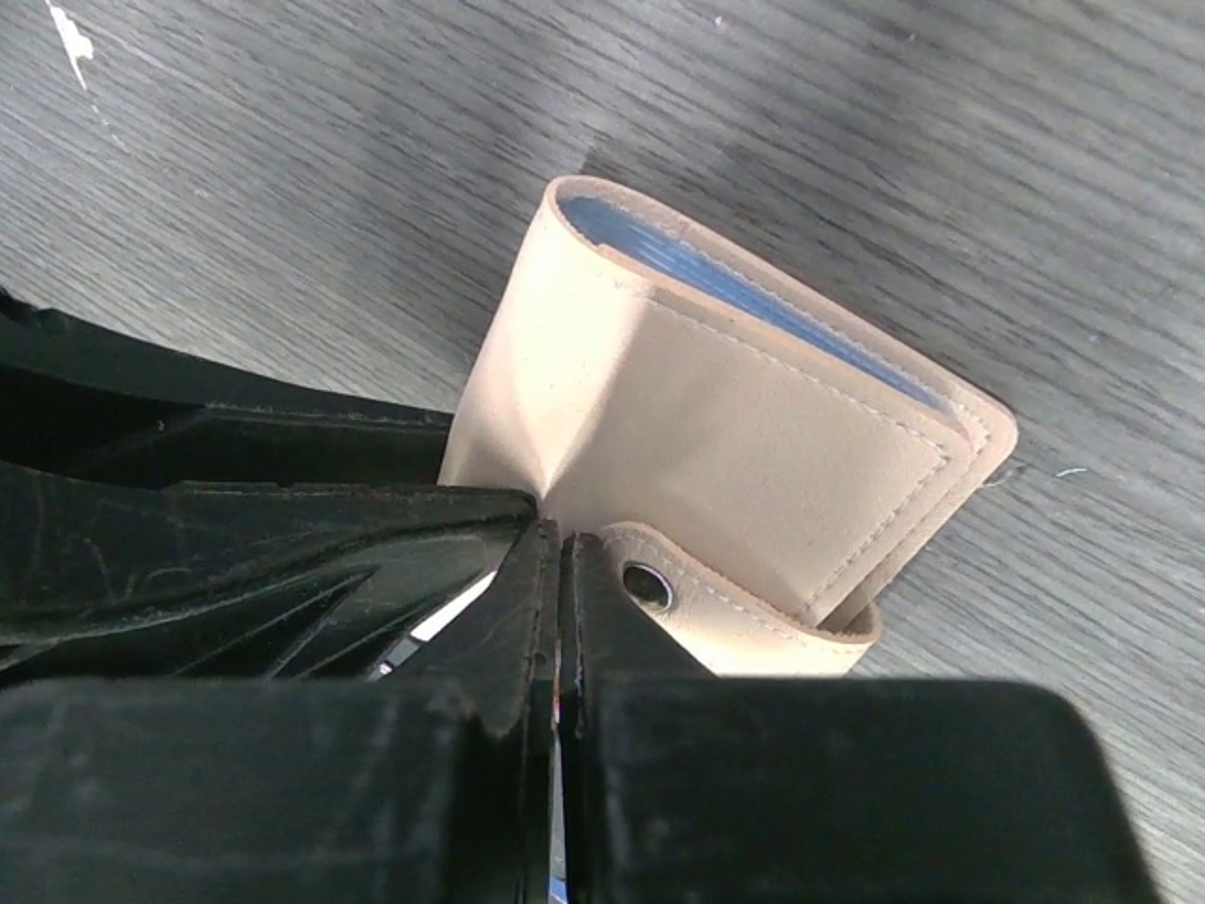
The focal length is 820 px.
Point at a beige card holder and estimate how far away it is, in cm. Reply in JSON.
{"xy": [725, 432], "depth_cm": 12.1}
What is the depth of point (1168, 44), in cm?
9.2
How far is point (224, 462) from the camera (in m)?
0.118
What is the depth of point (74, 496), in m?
0.085
